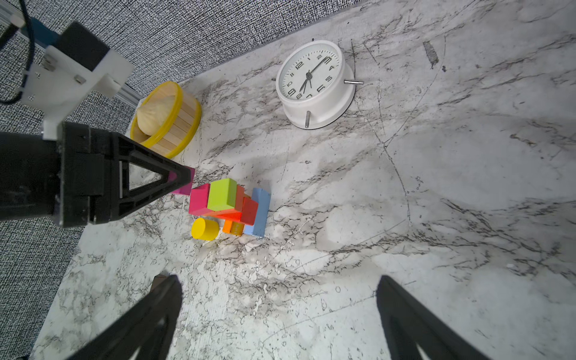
Input: Which direction, right or left, do you sweep the yellow cylinder at (205, 230) to get it farther from the gripper, as the camera sees it?
Output: left
Input: Would a right-to-left scan of this photo reach the white alarm clock at (315, 93) before the pink cube at (199, 209)?
Output: yes
Input: Suppose the white alarm clock at (315, 93) was the goal and the gripper had been traveling to the right as the camera sees it. Has it overshot or stopped short?
Output: stopped short
Input: Which way, right or left, would I slide the gripper in a photo edit to move it away from the green cube at (223, 188)?
Output: right
Input: Ranked by vertical place in the image, with rank 1 nearest the top edge, which of the white alarm clock at (315, 93) or the yellow cylinder at (205, 230) has the lower-numbered rank?
Output: the white alarm clock
Input: With a dark bar growing down from the image's top, would the white alarm clock at (315, 93) stay uncovered longer than the green cube at (223, 188)?
Output: no
